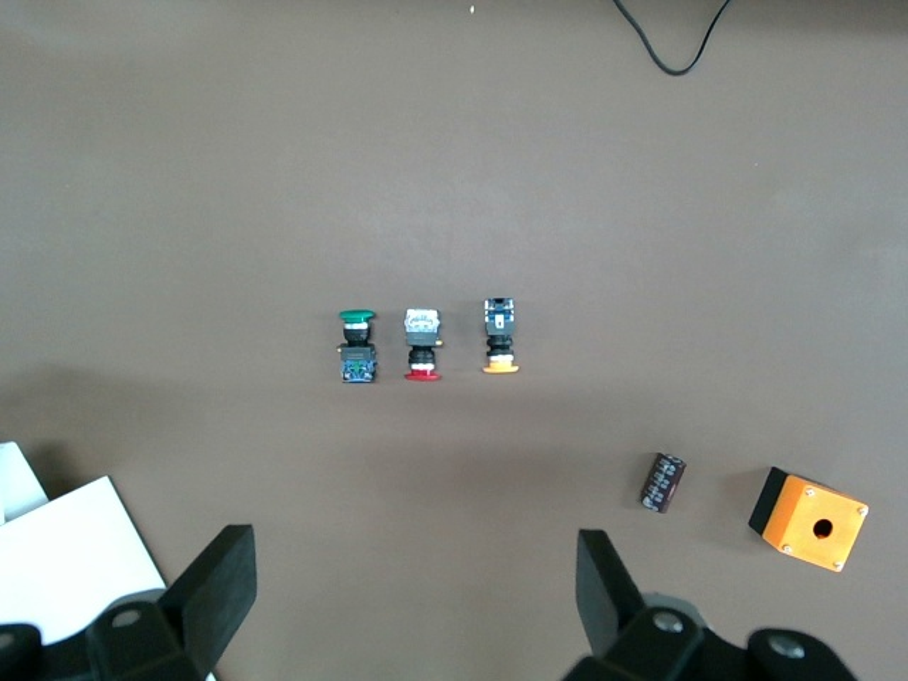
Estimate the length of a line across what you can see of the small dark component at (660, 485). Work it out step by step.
Physical size ≈ 6.2 cm
Edge pixels: (651, 508), (672, 457)
Size in the image = √((672 - 651)² + (508 - 457)²) = 55 px
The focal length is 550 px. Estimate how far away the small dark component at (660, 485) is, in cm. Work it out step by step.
Depth = focal length · physical size / size in the image = 550 · 6.2 / 55 = 62.0 cm
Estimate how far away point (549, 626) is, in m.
0.652
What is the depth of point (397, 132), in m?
0.599
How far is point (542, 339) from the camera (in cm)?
61.9
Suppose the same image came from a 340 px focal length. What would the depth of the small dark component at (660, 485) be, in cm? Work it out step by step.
Depth = focal length · physical size / size in the image = 340 · 6.2 / 55 = 38.3 cm
